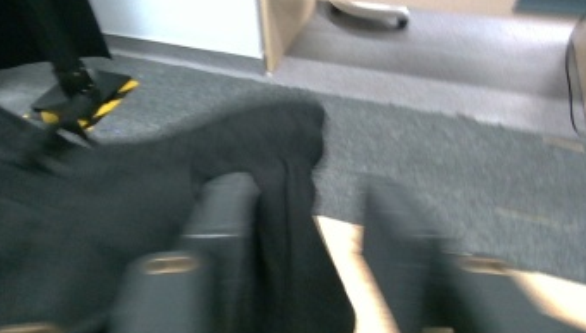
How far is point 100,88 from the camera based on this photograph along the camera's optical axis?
4.945 feet

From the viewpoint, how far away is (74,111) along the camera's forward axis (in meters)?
1.409

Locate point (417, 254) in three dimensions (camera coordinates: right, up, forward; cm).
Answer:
(2.4, -1.7, 7.3)

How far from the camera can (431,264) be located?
72 millimetres

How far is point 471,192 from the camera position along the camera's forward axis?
111.1 centimetres

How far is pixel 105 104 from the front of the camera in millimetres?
1485

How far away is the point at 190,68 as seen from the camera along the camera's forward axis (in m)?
1.614

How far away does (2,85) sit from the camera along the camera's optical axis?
1580 millimetres

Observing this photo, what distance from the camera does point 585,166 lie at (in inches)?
45.57

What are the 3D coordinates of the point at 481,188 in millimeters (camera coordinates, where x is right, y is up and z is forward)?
(548, -66, 1118)

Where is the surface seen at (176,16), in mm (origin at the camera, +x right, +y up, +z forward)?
(-480, 617, 1534)

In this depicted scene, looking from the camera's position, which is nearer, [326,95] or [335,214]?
[335,214]

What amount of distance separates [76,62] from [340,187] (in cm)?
110.6

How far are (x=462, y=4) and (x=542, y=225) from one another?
669 millimetres

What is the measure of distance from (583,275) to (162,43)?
5.513ft

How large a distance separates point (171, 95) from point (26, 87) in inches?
26.48

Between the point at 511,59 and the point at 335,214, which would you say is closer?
the point at 335,214

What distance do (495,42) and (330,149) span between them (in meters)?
0.922

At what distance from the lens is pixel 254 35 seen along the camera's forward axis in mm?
1462

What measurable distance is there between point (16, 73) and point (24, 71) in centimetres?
4.0

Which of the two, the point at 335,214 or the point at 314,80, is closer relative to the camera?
the point at 335,214
